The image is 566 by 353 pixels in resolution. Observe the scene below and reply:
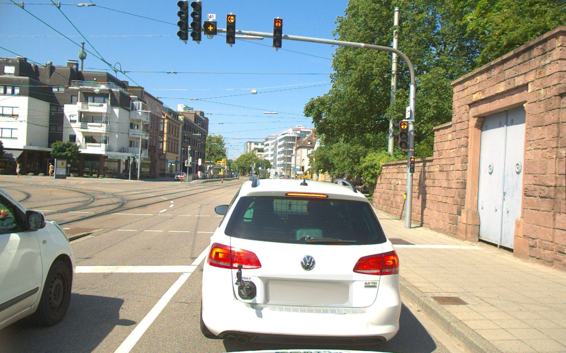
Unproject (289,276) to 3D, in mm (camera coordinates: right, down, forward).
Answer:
(17, 731, 3529)

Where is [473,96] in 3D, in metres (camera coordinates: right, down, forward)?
(4.51, -1.80, 11.54)

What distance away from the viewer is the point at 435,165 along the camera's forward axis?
555 inches

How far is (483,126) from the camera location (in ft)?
38.3

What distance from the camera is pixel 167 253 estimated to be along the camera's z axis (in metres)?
8.82

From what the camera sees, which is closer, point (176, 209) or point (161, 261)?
point (161, 261)

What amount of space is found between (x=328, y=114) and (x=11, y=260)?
74.8ft

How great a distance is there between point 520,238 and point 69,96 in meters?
71.7

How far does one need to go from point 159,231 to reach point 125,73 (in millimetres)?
10409

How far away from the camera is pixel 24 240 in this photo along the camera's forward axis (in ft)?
13.3

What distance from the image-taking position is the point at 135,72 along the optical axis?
66.5ft

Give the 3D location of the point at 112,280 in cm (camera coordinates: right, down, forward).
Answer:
(-240, 139, 650)

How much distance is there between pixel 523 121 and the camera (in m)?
9.70

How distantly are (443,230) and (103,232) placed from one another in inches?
353

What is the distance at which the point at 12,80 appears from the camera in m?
63.6

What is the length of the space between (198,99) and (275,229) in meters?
24.7

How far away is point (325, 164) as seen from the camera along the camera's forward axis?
5256 cm

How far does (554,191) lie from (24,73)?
245 feet

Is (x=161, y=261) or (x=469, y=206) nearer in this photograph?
(x=161, y=261)

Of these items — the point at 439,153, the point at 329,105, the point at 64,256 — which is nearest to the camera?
the point at 64,256

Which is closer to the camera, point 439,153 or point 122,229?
point 122,229

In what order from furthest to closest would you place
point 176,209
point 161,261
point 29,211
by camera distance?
point 176,209, point 161,261, point 29,211

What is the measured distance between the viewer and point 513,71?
9656mm
